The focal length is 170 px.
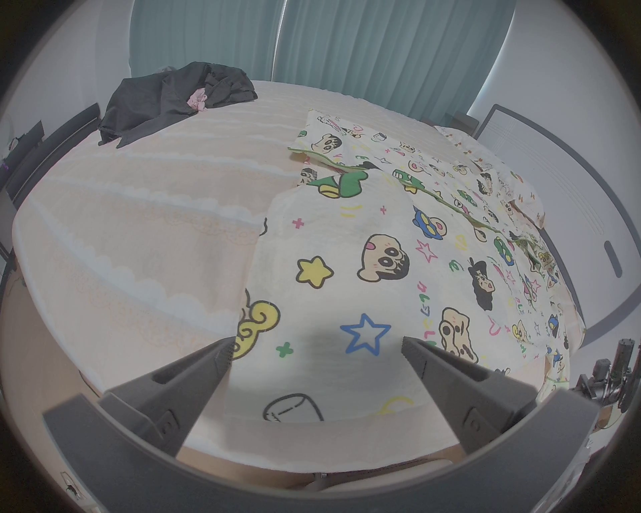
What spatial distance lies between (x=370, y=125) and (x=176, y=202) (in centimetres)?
48.4

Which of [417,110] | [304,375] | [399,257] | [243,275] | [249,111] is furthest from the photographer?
[417,110]

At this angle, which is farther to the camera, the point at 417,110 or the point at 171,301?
the point at 417,110

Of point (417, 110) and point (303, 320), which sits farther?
point (417, 110)

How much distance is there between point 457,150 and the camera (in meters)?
0.609

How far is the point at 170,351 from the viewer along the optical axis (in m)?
0.066

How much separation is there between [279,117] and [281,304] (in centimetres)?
37.7

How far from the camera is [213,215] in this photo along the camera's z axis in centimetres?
11.8

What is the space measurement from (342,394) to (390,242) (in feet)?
0.352

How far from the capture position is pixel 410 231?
0.145m

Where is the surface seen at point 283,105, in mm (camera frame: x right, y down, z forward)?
(-97, -406, 366)

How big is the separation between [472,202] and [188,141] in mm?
497

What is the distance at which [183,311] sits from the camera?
7.9 cm

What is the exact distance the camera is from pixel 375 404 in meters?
0.071

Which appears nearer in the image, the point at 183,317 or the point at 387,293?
the point at 183,317

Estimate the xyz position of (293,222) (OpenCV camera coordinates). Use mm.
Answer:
(-18, -24, 118)

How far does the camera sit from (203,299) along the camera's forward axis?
8.5cm

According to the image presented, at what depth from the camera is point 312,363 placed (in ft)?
0.250

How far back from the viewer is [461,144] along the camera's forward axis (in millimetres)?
632

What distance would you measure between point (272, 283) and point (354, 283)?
0.159 ft

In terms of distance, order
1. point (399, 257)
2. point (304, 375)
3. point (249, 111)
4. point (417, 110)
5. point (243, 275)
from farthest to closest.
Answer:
point (417, 110) → point (249, 111) → point (399, 257) → point (243, 275) → point (304, 375)

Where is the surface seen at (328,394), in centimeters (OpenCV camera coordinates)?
(0.4, 6.7, 7.0)

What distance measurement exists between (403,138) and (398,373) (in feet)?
1.785
